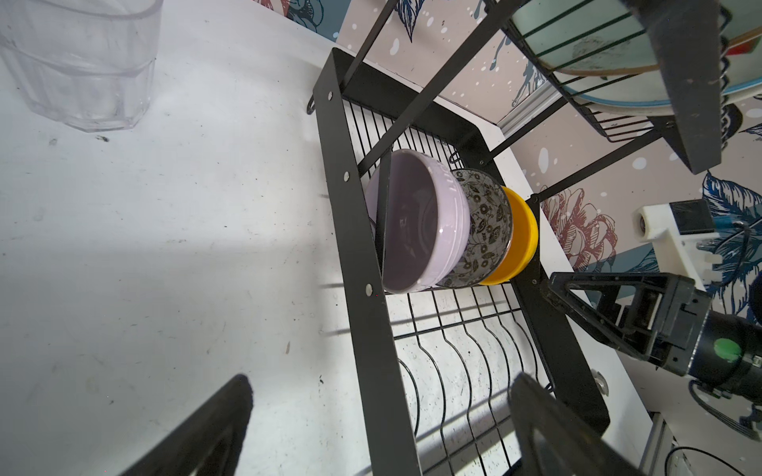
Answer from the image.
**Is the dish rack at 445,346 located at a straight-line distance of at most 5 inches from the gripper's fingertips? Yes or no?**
no

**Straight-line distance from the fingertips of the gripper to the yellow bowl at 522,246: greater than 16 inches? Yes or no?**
no

